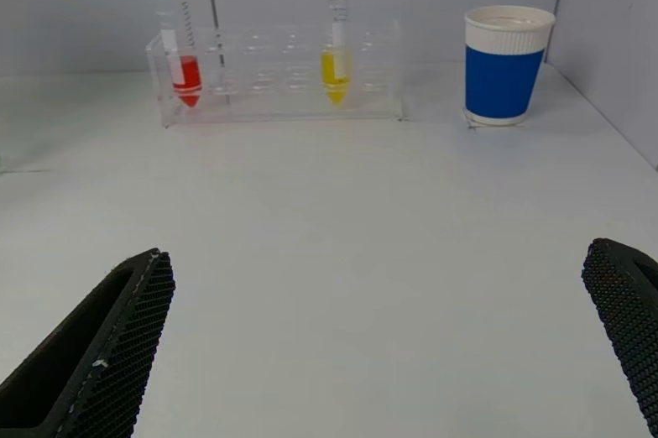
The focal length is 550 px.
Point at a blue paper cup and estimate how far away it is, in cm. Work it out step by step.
Position in the image: (509, 30)
Edge pixels: (466, 65), (539, 66)
Size in pixels = √((539 − 466)² + (66 − 65)²) = 73 px
Actual size ≈ 6.3 cm
Depth = focal length × actual size / size in pixels = 550 × 6.3 / 73 = 47.5 cm
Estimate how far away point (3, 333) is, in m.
0.309
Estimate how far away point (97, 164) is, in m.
0.473
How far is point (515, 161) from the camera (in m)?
0.459
